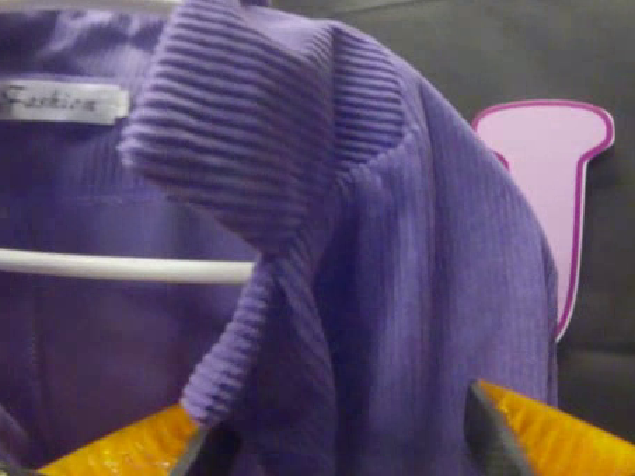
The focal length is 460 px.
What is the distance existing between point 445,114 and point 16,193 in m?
0.153

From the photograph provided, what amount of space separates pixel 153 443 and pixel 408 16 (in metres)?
0.476

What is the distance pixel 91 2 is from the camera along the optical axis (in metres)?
0.116

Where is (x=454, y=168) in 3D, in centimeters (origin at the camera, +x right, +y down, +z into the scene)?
(4.8, -2.7, 15.0)

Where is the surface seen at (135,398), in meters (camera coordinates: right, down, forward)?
(-0.068, 0.068, 0.147)

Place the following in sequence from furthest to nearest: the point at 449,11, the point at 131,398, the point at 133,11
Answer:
the point at 449,11, the point at 131,398, the point at 133,11

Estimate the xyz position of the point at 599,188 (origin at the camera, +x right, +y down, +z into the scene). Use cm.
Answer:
(24.4, -4.6, 33.2)

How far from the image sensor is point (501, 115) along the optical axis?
14.58 inches

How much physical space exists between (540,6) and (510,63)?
0.078 m

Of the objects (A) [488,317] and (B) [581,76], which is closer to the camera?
(A) [488,317]

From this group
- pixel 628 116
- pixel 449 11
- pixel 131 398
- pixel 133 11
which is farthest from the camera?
pixel 449 11

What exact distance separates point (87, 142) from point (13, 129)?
29 mm

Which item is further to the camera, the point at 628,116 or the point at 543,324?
the point at 628,116

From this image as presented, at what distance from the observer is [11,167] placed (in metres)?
0.126

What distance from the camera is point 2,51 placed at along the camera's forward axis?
118mm

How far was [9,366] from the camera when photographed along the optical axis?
0.131 m

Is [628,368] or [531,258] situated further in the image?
[628,368]

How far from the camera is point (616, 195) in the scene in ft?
1.062

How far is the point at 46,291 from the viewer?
0.136 m

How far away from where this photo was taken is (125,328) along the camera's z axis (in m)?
0.145

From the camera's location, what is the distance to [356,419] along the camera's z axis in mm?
144

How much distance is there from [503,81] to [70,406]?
1.393 feet
